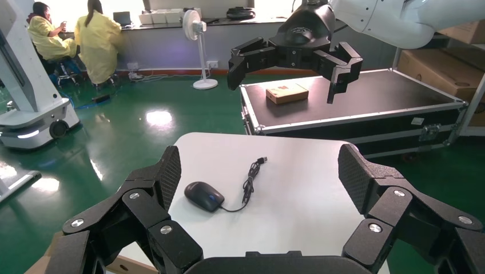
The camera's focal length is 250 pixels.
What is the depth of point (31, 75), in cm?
212.8
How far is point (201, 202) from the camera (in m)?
0.625
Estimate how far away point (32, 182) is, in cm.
185.6
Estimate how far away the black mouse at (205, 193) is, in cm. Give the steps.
Real span: about 5.7 cm
Edges: (197, 205), (210, 186)
Span in the image = sqrt((210 - 197)^2 + (205 - 186)^2) = 23 px
Depth = focal length * real span / span in the image = 250 * 5.7 / 23 = 62.0 cm
